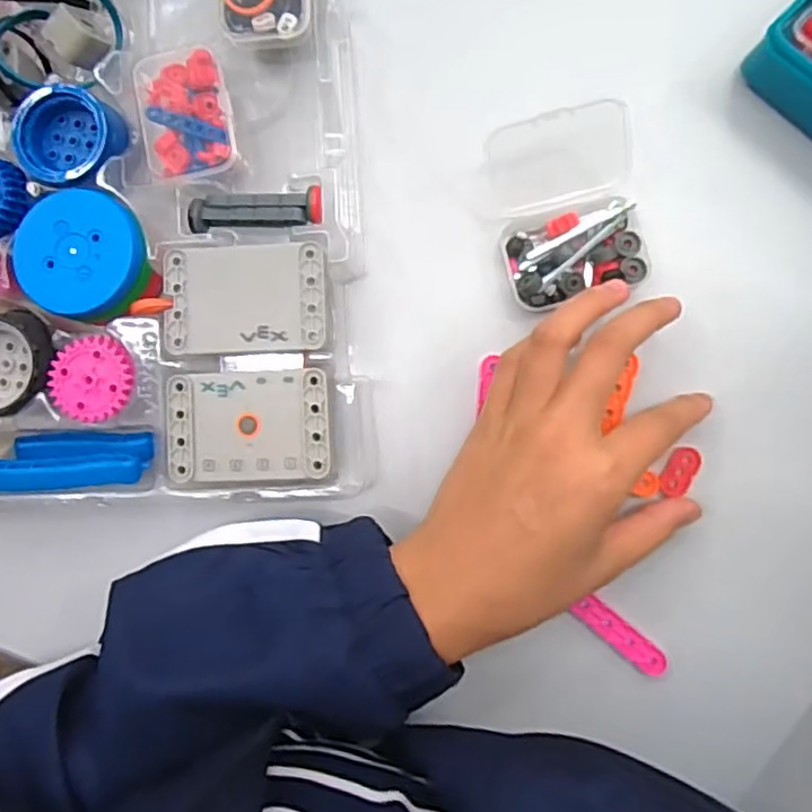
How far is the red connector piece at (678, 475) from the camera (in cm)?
32.8
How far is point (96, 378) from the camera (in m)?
0.326
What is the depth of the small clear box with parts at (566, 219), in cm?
33.3
